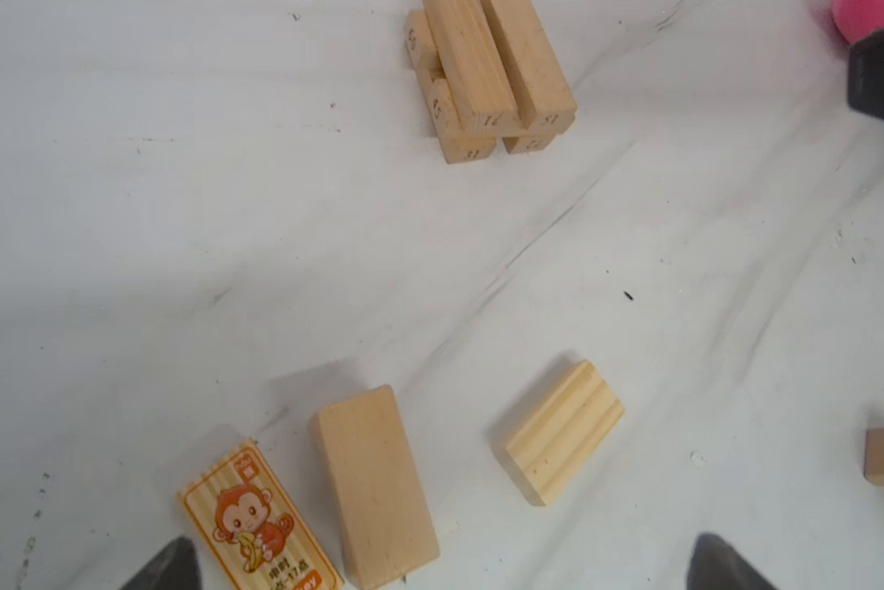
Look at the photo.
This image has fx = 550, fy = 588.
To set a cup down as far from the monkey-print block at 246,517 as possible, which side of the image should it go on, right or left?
Right.
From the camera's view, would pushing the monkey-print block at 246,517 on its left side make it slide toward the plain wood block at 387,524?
Yes.
